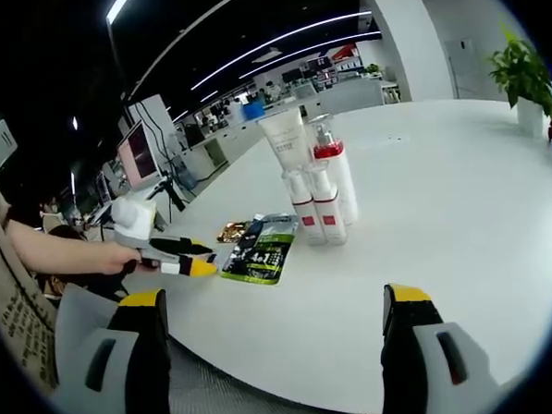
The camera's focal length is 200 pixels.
Say how far the surface at 176,318 is from the surface at 340,325.
A: 56 millimetres
B: 120 millimetres
C: 544 millimetres
D: 255 millimetres
Answer: D
distance camera the surface at 351,93
A: 977 millimetres
B: 1546 millimetres
Answer: A
Find the distance between the surface at 351,93 and the surface at 176,339.
A: 1326 millimetres
B: 2193 millimetres
Answer: A
Depth to the surface at 176,339, please.
A: 217 millimetres
B: 53 millimetres
C: 107 millimetres
Answer: A
Is the gap between the camera and the surface at 176,318 smaller than 200 millimetres?
A: Yes
B: No
Answer: B
For this image, is the surface at 340,325 less than 95 millimetres away from the camera?
A: No
B: Yes
Answer: A
